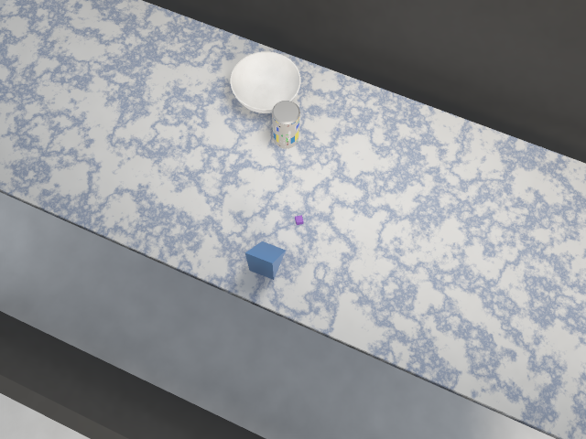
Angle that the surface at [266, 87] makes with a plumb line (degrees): 88
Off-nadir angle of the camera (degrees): 21
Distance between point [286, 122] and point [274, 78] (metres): 0.237
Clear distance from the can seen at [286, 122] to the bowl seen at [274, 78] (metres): 0.017
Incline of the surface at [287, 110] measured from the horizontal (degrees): 0
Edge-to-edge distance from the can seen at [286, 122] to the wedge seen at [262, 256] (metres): 0.251
